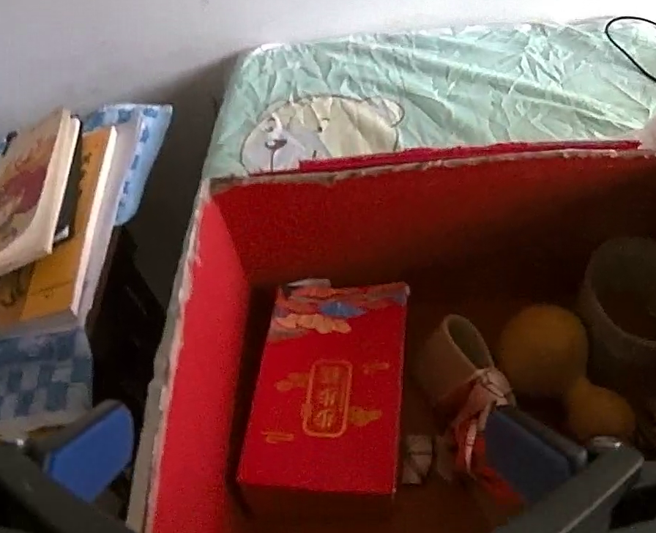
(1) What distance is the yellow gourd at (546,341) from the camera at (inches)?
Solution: 10.9 in
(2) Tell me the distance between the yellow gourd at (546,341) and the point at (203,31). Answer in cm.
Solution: 53.3 cm
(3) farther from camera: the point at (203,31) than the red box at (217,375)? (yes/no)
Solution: yes
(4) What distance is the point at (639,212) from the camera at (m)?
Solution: 0.285 m
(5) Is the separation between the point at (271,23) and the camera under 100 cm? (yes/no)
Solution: yes
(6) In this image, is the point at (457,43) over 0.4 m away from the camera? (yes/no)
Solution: yes
